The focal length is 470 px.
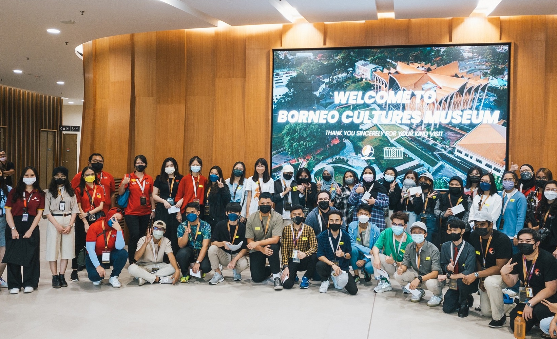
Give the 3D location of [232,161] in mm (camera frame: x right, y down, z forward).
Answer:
(-839, -140, 8526)

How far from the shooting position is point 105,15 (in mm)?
7601

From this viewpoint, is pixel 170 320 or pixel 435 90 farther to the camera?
pixel 435 90

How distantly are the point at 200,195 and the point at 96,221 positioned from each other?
1.57 meters

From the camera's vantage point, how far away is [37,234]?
5.85m

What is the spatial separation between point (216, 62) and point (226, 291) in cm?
450

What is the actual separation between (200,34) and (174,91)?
1182mm

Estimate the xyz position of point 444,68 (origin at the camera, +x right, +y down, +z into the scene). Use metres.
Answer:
(2.75, -1.68, 7.66)

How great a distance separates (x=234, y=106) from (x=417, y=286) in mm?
4672

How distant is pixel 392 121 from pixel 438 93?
2.85 feet

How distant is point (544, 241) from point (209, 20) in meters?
6.13

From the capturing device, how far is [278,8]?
290 inches

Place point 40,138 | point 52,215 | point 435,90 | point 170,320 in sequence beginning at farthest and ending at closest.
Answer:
1. point 40,138
2. point 435,90
3. point 52,215
4. point 170,320

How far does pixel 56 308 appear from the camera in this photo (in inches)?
202

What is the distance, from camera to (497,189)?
24.4ft

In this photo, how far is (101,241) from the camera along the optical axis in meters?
6.00

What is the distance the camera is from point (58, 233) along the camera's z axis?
5947mm

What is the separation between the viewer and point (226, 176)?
8543mm

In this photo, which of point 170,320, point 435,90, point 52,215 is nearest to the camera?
point 170,320

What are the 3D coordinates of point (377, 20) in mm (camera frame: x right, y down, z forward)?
(1699, -2559, 7912)

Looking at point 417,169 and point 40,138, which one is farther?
point 40,138

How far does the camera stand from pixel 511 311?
15.4 ft

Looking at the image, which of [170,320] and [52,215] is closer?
[170,320]
